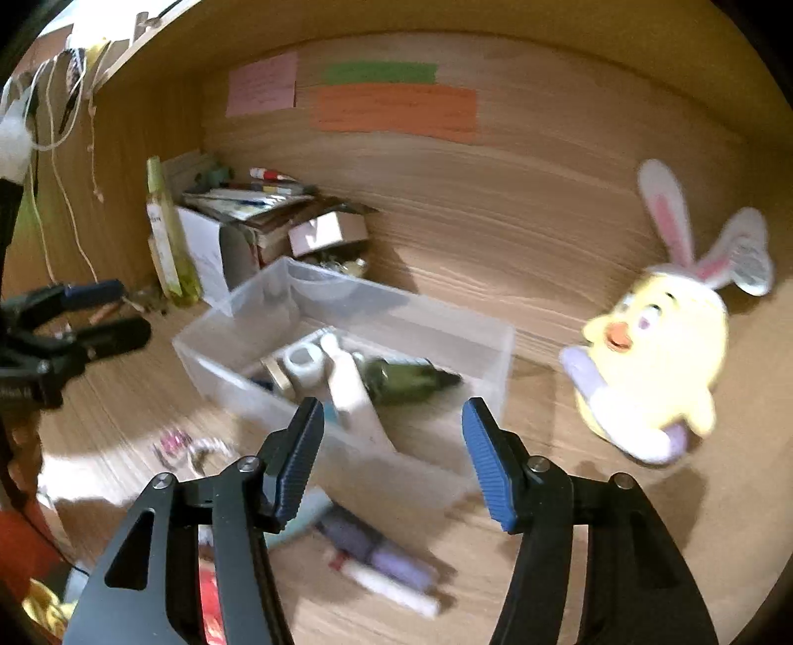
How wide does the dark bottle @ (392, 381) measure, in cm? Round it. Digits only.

4

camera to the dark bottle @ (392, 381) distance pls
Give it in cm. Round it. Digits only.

25

